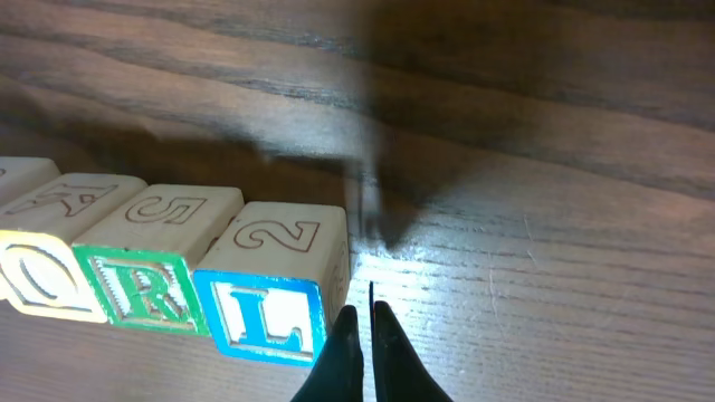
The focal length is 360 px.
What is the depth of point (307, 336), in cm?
8.5
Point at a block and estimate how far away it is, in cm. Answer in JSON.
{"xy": [272, 275], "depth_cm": 7.8}
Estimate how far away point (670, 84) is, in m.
0.074
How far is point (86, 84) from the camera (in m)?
0.096
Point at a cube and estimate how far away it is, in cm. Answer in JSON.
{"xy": [48, 217], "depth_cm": 8.9}
